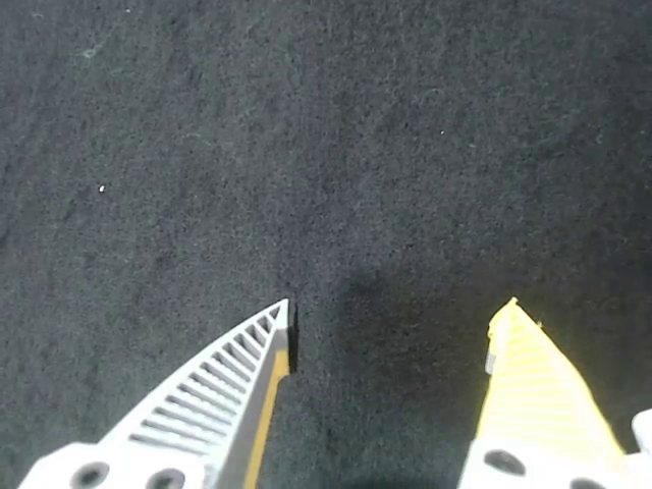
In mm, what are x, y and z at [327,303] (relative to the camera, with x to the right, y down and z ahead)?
(4, 19, 143)

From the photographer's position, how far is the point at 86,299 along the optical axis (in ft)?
0.543

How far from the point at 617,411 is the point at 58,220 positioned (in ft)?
0.618

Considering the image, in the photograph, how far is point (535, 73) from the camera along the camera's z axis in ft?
0.437

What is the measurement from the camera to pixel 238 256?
15.2 centimetres

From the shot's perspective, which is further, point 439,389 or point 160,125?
point 160,125

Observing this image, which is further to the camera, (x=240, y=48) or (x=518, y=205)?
(x=240, y=48)

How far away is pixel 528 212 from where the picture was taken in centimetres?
13.1

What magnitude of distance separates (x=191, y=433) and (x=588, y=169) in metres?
0.120

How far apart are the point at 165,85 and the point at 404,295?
0.360 feet

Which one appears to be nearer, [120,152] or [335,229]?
[335,229]

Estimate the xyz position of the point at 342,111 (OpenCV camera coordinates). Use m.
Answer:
(0.009, -0.041, 0.147)

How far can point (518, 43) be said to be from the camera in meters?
0.135

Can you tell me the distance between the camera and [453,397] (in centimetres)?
13.2

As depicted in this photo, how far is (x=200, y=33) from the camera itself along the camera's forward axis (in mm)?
162

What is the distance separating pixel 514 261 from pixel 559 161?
30 millimetres

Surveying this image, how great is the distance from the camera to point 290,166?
15.0cm

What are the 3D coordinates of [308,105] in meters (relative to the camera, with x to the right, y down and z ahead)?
(-0.002, -0.043, 0.150)

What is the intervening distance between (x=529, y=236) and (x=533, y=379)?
51 mm

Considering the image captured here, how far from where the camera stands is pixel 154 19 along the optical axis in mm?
167

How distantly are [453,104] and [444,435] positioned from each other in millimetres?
96
